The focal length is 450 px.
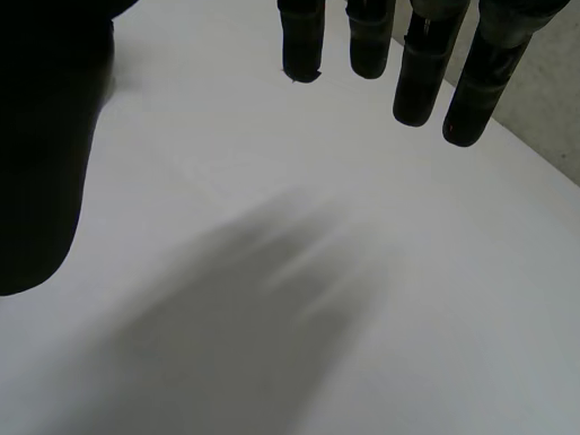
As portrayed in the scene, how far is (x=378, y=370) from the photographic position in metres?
0.27

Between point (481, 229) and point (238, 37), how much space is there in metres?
0.30

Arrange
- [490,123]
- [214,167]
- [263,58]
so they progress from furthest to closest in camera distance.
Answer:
1. [490,123]
2. [263,58]
3. [214,167]

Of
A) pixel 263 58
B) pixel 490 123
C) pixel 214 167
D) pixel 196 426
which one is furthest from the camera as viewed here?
pixel 490 123

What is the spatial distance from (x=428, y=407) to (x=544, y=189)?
0.40 metres

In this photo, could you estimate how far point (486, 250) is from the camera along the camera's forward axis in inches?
15.53

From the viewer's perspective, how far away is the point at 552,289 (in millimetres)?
400

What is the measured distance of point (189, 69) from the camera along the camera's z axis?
0.38 metres

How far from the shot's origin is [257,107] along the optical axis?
387mm

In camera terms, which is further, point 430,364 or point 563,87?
point 563,87

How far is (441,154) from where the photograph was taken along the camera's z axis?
1.604ft

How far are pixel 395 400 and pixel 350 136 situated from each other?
245 millimetres

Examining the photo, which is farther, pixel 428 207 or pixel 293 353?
pixel 428 207

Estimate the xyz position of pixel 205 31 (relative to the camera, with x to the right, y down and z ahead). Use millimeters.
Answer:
(-82, -182, 438)

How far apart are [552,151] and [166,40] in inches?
21.33

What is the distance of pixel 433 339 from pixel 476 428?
5.9cm

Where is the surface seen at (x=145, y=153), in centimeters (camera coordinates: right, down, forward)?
(-9.8, -4.3, 30.1)

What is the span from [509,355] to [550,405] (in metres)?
0.04

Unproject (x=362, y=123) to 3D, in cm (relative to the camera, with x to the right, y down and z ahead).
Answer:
(7.3, -9.3, 44.9)

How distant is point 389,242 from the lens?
0.35 m

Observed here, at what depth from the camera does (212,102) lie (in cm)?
36.4

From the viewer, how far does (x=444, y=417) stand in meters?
0.27

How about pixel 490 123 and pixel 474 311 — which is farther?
pixel 490 123
